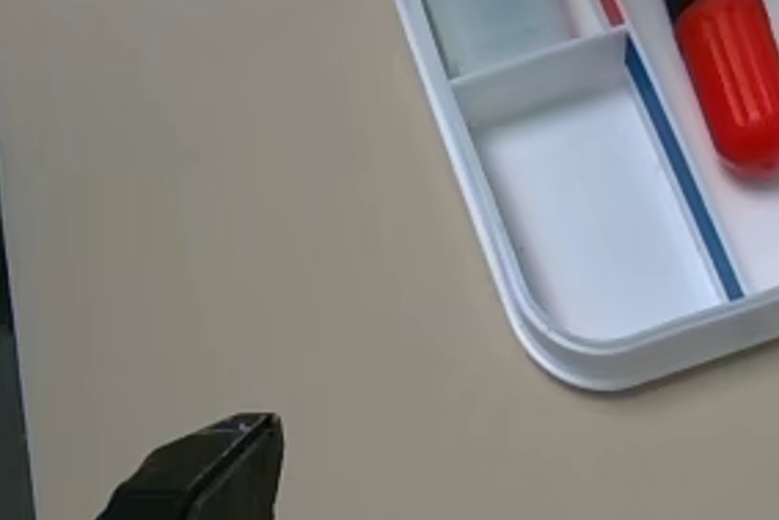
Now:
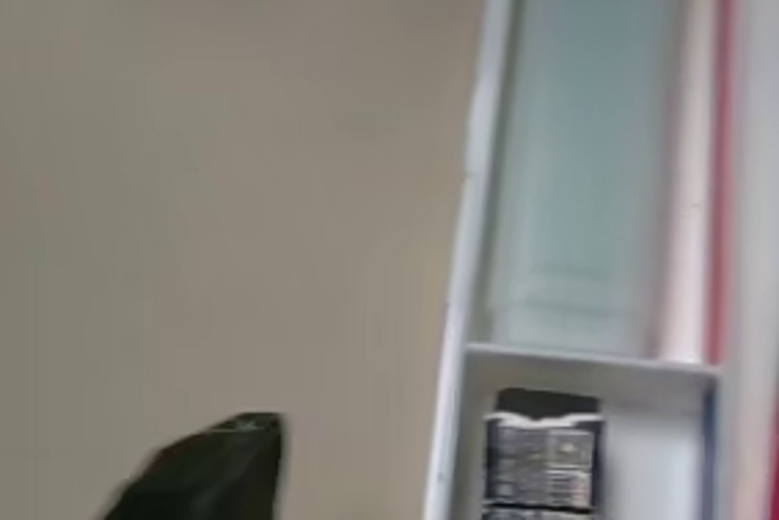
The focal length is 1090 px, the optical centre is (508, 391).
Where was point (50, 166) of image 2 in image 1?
[92, 112]
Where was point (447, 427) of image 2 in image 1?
[459, 141]
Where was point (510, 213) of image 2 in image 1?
out of view
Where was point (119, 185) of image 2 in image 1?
[148, 104]
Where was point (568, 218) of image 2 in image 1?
out of view
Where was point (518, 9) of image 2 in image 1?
out of view
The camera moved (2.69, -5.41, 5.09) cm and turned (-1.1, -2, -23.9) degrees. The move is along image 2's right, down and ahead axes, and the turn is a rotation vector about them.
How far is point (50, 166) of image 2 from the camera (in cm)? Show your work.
Match in image 1: (92, 112)
Lens distortion: small
Corrected for the turn = (92, 112) rotated by (1.1, 2, 23.9) degrees = (283, -43)
Disparity in x = 283 - 50 = 233 px
Pixels from centre = 283 - 508 = -225 px
Depth = (focal length * move right - pixels from centre * move ahead) / disparity = (1090 * 2.69 - (-225) * 5.09) / 233 = (2932.1 - (-1145.25)) / 233 = 4077.35 / 233 = 17.5 cm
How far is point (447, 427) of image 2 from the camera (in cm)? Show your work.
Match in image 1: (459, 141)
Lens distortion: small
Corrected for the turn = (459, 141) rotated by (1.1, 2, 23.9) degrees = (606, 129)
Disparity in y = 129 - 427 = -298 px
Pixels from centre = 129 - 391 = -262 px
Depth = (focal length * move down - pixels from centre * move ahead) / disparity = (1090 * (-5.41) - (-262) * 5.09) / (-298) = (-5896.9 - (-1333.58)) / (-298) = -4563.32 / (-298) = 15.3 cm
